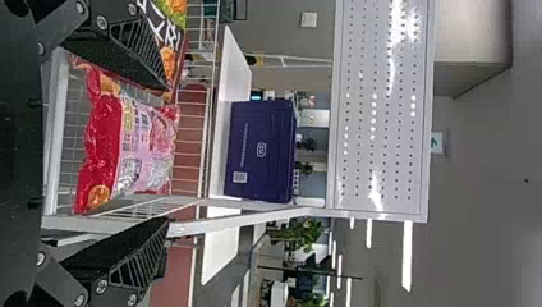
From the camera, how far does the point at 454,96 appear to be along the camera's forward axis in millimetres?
2838

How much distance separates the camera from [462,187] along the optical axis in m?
2.606

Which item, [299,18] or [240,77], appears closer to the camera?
[240,77]

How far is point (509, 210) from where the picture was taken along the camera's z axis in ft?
6.506

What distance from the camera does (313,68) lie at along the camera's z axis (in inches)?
91.09

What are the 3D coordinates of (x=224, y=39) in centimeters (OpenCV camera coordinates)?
(-24.5, -54.5, 133.1)

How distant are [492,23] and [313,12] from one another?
4.438 ft

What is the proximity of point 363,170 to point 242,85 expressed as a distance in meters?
1.255

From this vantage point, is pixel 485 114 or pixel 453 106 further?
pixel 453 106

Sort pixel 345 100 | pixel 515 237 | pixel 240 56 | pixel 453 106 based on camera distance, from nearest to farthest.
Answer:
pixel 345 100
pixel 240 56
pixel 515 237
pixel 453 106

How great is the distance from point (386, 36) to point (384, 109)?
5.91 inches

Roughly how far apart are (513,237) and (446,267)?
100.4cm

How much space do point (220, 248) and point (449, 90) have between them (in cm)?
257.7

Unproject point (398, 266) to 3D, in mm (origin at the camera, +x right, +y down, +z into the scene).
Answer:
(1685, 1568, 3779)

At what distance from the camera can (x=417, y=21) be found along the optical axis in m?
0.555

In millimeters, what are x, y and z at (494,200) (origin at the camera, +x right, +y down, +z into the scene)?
(1710, 374, 2148)

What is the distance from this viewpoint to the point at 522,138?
6.238 ft

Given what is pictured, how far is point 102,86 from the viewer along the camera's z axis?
34.1 cm

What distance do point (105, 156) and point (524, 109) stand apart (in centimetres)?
248.5

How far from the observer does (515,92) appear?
1981 millimetres

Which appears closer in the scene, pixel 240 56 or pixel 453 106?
pixel 240 56

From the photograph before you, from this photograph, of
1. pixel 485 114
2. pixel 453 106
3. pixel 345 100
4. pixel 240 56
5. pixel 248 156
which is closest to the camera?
pixel 345 100

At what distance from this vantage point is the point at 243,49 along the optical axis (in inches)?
93.12
